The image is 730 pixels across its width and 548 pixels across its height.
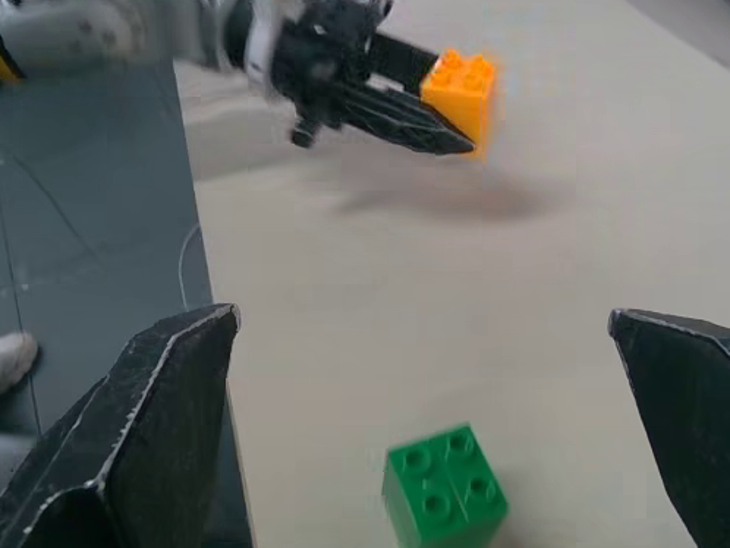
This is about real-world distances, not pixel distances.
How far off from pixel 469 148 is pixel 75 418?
0.269m

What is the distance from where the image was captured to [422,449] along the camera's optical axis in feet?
0.631

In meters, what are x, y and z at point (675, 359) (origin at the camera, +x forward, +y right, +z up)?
(0.084, 0.045, -0.013)

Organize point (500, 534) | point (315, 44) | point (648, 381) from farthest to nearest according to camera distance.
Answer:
1. point (315, 44)
2. point (500, 534)
3. point (648, 381)

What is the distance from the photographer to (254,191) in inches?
13.04

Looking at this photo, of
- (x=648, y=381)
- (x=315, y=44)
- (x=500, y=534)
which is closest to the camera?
(x=648, y=381)

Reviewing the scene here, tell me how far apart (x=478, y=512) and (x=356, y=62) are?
231 mm

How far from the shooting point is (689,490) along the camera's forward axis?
3.15 inches

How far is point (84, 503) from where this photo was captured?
5.8 centimetres

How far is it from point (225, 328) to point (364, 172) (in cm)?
25.1

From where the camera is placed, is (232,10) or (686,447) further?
(232,10)

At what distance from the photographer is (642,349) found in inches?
3.66

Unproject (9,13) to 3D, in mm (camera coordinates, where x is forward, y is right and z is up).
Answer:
(287, -176, 129)

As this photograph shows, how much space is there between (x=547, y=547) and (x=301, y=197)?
212 mm

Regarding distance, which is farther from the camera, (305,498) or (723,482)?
(305,498)

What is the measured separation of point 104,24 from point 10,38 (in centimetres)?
4.7

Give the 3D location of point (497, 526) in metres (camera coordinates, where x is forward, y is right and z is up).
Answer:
(0.188, 0.043, -0.082)

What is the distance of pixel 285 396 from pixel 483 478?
92mm

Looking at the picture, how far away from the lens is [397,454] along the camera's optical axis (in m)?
0.193

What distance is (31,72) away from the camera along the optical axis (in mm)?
311

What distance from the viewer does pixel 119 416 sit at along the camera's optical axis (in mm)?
65

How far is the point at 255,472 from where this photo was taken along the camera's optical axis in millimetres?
222

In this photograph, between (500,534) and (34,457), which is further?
(500,534)
